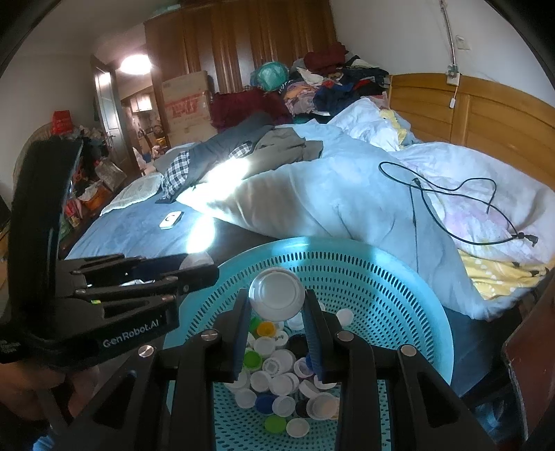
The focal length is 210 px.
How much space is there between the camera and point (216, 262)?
518 mm

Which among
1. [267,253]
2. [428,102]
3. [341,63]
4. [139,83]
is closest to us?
[267,253]

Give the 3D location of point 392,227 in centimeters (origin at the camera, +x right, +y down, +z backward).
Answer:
(24.4, -2.6, -38.8)

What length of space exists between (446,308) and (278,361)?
0.314m

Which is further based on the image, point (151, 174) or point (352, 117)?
point (151, 174)

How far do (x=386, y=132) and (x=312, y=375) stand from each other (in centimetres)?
96.0

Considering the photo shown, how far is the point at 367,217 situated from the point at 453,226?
207mm

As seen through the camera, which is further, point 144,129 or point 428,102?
point 144,129

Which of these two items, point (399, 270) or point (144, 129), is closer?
point (399, 270)

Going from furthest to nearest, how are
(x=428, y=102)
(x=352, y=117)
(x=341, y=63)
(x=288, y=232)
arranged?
(x=341, y=63)
(x=352, y=117)
(x=428, y=102)
(x=288, y=232)

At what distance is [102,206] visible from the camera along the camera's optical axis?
140.8cm

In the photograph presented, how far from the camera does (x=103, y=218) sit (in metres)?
0.866

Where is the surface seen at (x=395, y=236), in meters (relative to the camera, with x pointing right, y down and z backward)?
(0.242, -0.006, -0.373)

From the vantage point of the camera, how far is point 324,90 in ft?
4.059

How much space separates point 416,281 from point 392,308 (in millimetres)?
63

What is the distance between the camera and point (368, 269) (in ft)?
1.022

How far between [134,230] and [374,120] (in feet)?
4.170

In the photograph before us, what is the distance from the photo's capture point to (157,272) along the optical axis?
162mm

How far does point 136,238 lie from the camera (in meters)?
0.653

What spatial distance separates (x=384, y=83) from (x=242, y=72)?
1.324 meters

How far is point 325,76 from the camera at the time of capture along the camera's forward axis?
1.358 m

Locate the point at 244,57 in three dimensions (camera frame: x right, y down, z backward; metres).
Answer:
(-0.282, -1.775, -1.505)

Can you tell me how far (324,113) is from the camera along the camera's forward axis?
4.181 feet
